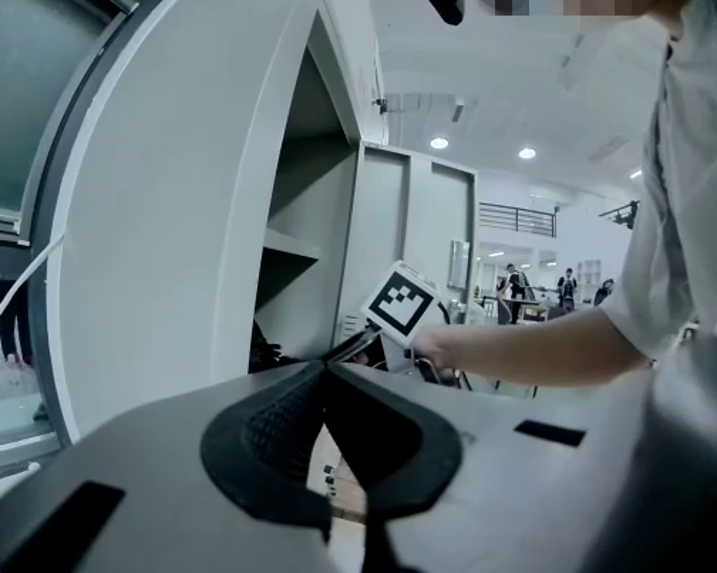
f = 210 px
* **the spot at (397, 319) depth (cm):** 23.2
* **distance from camera to the spot at (182, 205) (cm):** 7.9
* **how much farther the spot at (271, 268) is than the spot at (286, 404) (cm):** 32.3
* **distance from camera to the spot at (413, 250) (cm):** 38.4
* **straight-line distance the spot at (313, 259) to the spot at (271, 268) (cm):** 9.4
* **closer to camera (the spot at (313, 259) vs the spot at (172, 268)):** spot at (172, 268)
* **the spot at (182, 205) ↔ the spot at (172, 268) distance (cm):** 3.2
